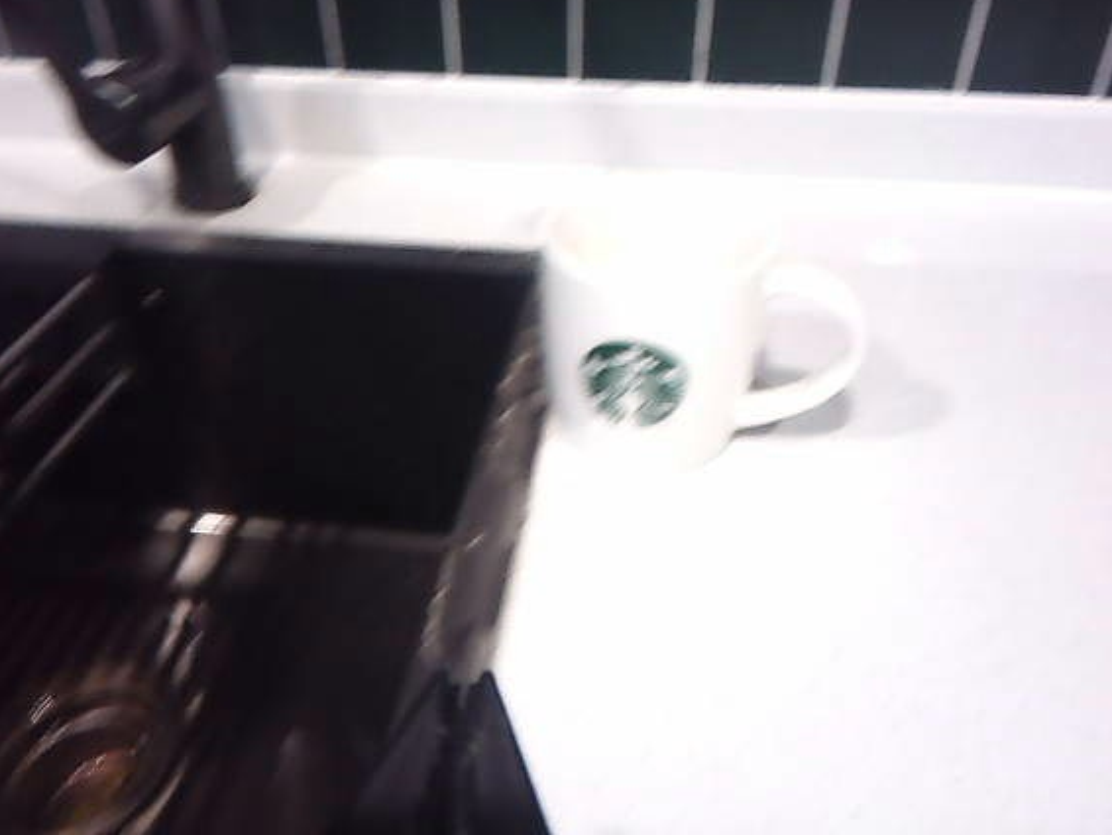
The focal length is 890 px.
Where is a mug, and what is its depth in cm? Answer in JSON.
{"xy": [657, 295], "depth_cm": 30.4}
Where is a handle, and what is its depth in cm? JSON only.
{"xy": [796, 279], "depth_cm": 32.9}
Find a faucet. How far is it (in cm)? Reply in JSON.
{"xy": [156, 103], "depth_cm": 48.3}
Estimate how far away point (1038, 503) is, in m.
0.340
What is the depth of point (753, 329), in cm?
32.8
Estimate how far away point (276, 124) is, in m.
0.596
